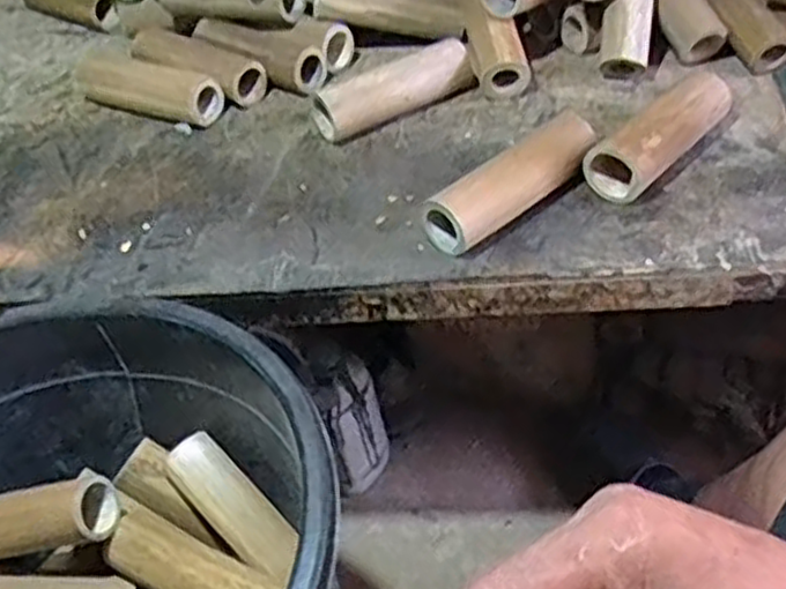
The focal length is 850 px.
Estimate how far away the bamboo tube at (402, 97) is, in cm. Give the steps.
Endpoints: (313, 122), (468, 56)
Physical span ≈ 18.3 cm
Span in pixels = √((468 − 313)² + (122 − 56)²) = 168 px
Depth = focal length × physical span ÷ span in pixels = 850 × 18.3 ÷ 168 = 92.6 cm
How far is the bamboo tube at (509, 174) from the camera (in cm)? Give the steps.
Endpoints: (427, 237), (594, 129)
Physical span ≈ 18.0 cm
Span in pixels = √((594 − 427)² + (237 − 129)²) = 199 px
Depth = focal length × physical span ÷ span in pixels = 850 × 18.0 ÷ 199 = 76.9 cm
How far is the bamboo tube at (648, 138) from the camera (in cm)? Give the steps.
Endpoints: (593, 192), (719, 76)
Physical span ≈ 16.2 cm
Span in pixels = √((719 − 593)² + (192 − 76)²) = 171 px
Depth = focal length × physical span ÷ span in pixels = 850 × 16.2 ÷ 171 = 80.5 cm
